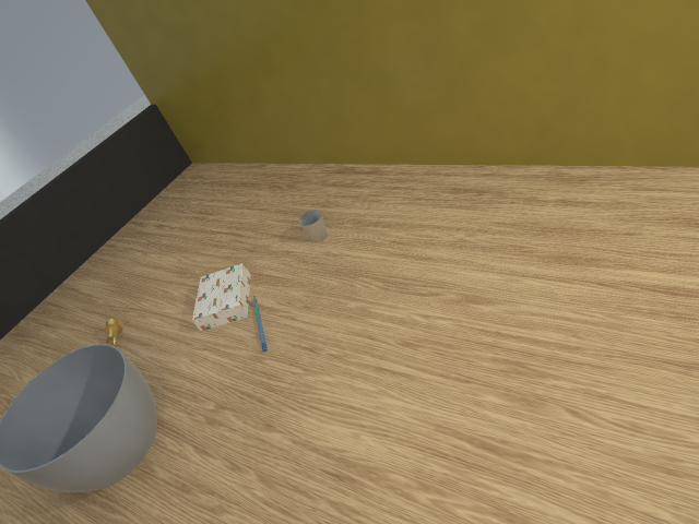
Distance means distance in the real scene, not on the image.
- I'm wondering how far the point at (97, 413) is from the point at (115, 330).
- about 6.9 in
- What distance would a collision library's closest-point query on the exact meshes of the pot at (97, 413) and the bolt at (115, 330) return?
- about 4.0 in
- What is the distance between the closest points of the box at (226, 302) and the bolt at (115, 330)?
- about 6.5 in
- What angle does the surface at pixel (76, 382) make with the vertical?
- about 8°
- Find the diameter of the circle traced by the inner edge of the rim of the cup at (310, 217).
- about 1.7 in
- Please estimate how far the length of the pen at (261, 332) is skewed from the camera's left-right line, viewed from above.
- about 73°
